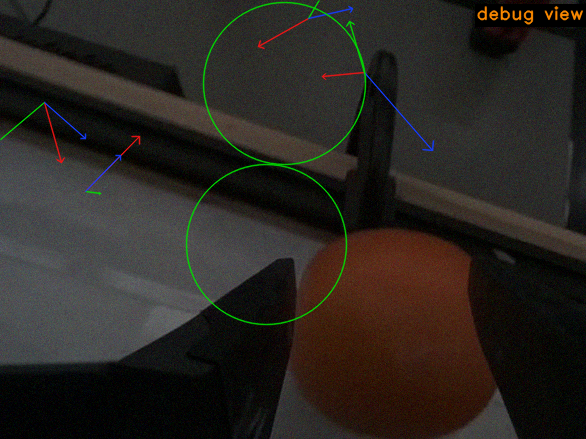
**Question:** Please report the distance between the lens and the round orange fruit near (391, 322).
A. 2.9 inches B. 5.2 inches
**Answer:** B.

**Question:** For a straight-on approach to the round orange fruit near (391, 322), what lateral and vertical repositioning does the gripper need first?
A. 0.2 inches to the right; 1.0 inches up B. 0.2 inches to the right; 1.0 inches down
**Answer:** B.

